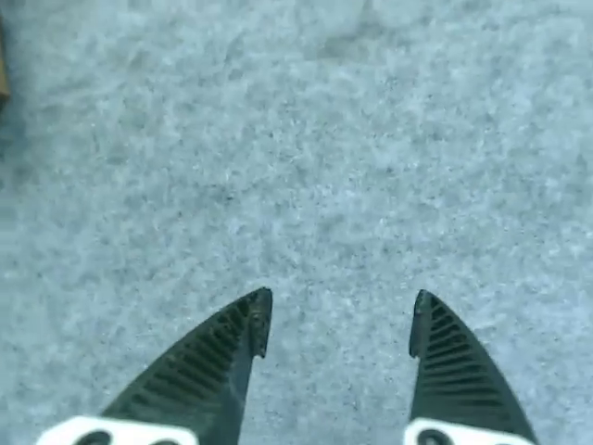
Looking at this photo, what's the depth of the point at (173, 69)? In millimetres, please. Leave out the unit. 149
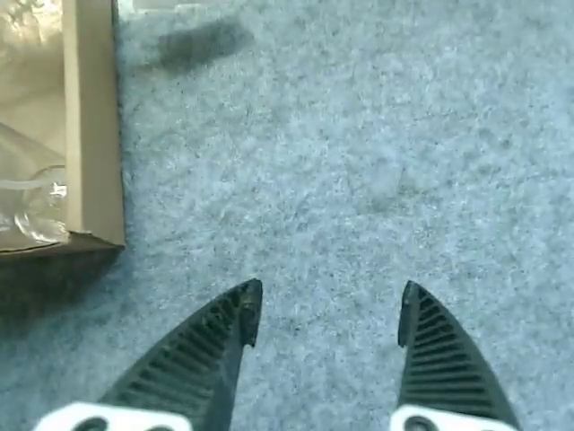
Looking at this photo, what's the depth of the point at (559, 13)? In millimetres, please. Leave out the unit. 198
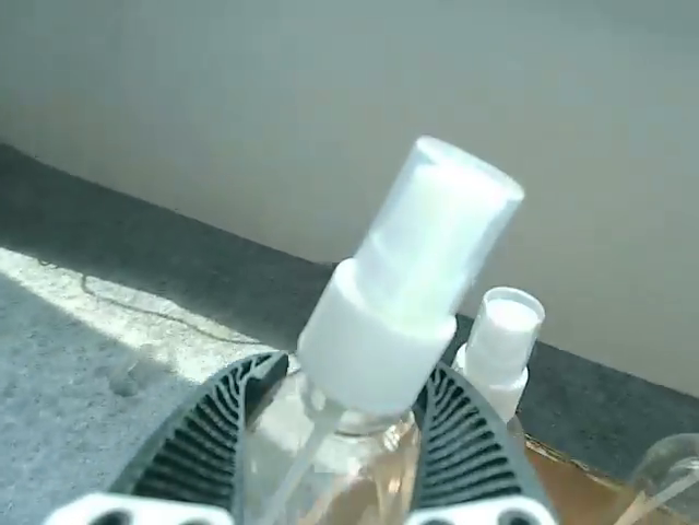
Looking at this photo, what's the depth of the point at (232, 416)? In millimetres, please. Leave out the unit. 95
